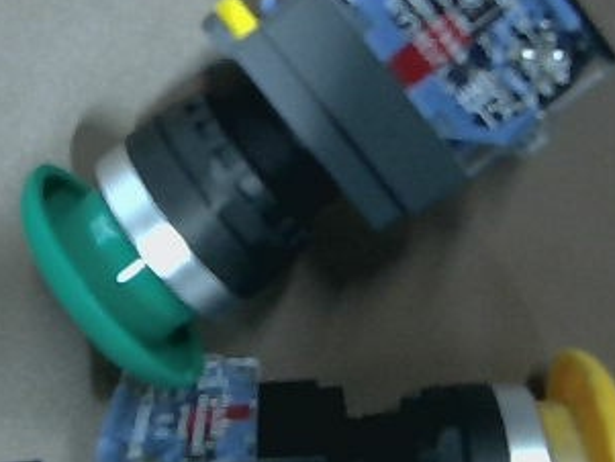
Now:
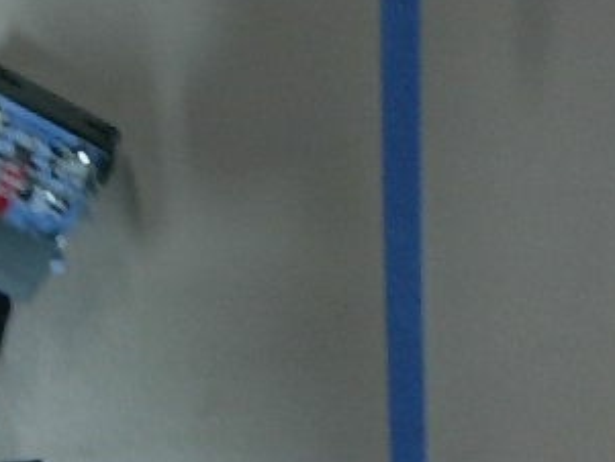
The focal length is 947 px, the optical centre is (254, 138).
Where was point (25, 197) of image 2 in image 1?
[456, 74]
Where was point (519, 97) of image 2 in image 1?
out of view
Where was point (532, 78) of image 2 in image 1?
out of view
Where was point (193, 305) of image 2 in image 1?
[519, 321]
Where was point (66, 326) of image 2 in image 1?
[337, 275]
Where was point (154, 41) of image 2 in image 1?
out of view
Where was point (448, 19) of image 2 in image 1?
out of view
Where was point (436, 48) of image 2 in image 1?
out of view
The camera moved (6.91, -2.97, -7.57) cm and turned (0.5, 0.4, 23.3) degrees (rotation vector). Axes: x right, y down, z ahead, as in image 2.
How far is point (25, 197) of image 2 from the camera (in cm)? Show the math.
In image 1: (456, 74)
Lens distortion: small
With the camera's turn undone = (456, 74) rotated by (-0.5, -0.4, -23.3) degrees = (409, 9)
Parallax in x = 409 − 25 = 384 px
Pixels from centre = 409 − 254 = 155 px
Depth = (focal length × move right − pixels from centre × move ahead) / parallax = (947 × 6.91 − 155 × (-7.57)) / 384 = (6543.77 − (-1173.35)) / 384 = 7717.12 / 384 = 20.1 cm
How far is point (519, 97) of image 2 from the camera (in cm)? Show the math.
In image 1: out of view, so can't triangulate
Depth by eye ≈ 23.4 cm
